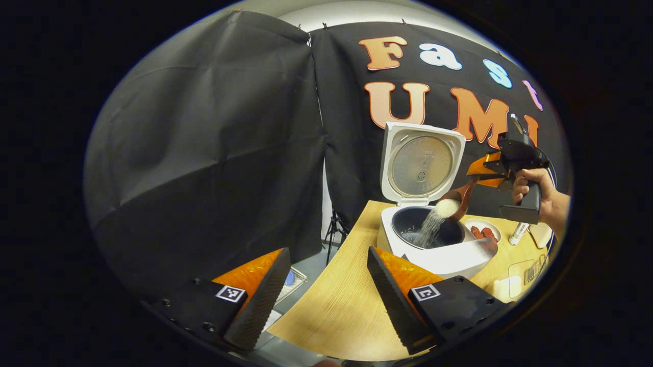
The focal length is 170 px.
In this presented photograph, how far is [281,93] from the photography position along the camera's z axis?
0.60 m

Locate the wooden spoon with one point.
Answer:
[456,201]

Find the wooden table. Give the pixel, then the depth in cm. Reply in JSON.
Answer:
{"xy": [336, 300], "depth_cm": 29.1}

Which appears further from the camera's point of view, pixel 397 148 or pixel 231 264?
pixel 231 264

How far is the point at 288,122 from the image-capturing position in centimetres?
68.1

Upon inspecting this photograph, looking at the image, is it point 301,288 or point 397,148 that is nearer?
point 397,148

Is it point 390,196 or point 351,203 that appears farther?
point 351,203

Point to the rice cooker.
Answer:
(433, 244)

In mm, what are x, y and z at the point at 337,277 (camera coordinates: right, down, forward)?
(33, 276, 373)

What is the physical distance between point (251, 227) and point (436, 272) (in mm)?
623

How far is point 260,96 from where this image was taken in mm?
503

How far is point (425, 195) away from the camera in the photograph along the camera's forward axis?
43.7 centimetres

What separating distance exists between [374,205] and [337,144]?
1.519ft

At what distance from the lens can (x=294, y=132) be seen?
0.73m

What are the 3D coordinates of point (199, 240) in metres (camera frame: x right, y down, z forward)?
(-0.400, 0.195, 0.375)

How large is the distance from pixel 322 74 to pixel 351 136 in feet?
1.61

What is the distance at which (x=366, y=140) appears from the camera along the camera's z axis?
88.1cm

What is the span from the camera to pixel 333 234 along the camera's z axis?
1.27 m

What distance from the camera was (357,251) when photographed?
479mm

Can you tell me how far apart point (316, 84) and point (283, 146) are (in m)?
0.54
